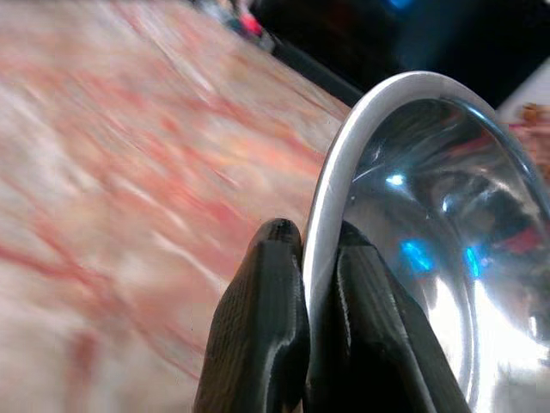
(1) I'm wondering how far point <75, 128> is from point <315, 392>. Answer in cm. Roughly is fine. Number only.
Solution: 32
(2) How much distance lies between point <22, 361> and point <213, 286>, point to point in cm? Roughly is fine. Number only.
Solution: 12
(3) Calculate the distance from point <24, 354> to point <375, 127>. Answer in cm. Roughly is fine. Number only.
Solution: 19
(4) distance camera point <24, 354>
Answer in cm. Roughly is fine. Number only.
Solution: 17
